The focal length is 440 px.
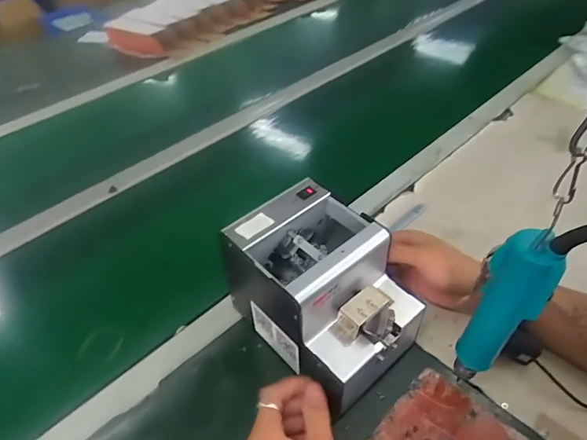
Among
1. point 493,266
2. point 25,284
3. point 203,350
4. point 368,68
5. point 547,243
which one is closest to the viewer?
point 547,243

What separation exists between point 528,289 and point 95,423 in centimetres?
42.4

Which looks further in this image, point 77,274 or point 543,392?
point 77,274

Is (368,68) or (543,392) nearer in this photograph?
(543,392)

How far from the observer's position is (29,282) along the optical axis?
0.737 m

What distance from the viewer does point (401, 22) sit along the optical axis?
2.322 m

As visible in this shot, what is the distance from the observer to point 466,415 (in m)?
0.407

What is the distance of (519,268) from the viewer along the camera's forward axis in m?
0.309

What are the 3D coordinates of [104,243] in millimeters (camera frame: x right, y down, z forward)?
(-325, 40, 760)

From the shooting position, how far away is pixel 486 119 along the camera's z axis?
0.824m

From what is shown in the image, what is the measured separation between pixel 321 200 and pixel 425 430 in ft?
0.797

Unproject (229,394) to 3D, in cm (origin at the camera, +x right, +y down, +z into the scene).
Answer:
(-6.9, 19.0, 47.9)

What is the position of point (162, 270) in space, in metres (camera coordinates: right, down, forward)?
(-0.248, 0.096, 0.832)

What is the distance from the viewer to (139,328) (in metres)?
0.863

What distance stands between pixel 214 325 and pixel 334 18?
1.652 metres

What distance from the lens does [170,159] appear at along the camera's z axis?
0.787 m

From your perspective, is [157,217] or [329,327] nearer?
[329,327]

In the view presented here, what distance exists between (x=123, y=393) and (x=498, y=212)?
54.8cm

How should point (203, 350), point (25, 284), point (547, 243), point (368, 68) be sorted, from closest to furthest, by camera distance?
point (547, 243) → point (203, 350) → point (25, 284) → point (368, 68)

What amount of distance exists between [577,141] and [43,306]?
2.677ft

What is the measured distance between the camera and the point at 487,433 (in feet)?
1.300

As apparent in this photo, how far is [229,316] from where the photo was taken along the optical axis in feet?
1.762

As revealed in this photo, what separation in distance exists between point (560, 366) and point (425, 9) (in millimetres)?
2336
